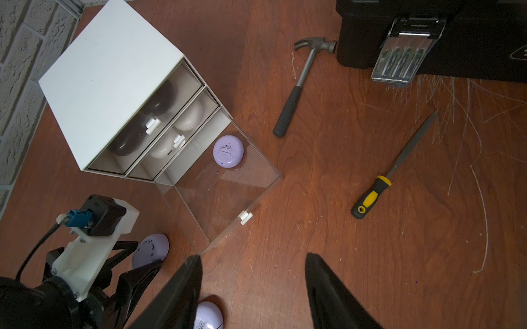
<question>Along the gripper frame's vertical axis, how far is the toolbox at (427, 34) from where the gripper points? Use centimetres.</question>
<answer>Up 11.2 cm.</answer>
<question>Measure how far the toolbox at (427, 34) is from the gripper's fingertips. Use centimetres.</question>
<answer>Approx. 26.7 cm.</answer>
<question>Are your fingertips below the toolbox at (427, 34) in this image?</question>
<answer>Yes.</answer>
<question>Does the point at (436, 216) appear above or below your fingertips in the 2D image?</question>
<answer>Above.</answer>
